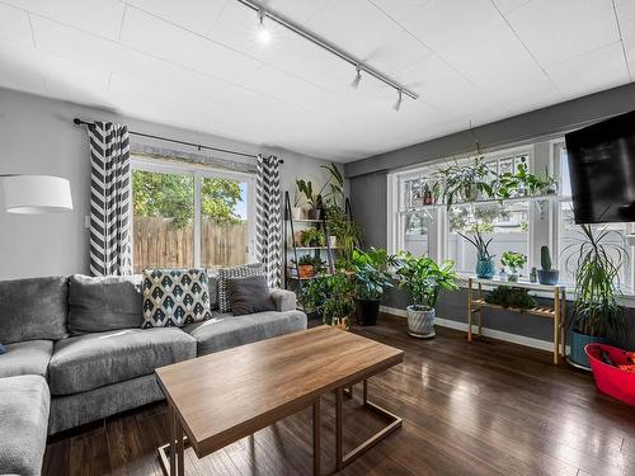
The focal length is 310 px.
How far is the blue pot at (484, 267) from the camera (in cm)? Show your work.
Edge pixels: (485, 258), (485, 279)
True size ≈ 22.8 cm
Size in pixels = 279 − 258 = 21 px
Depth = focal length × true size ÷ size in pixels = 310 × 22.8 ÷ 21 = 336.6 cm
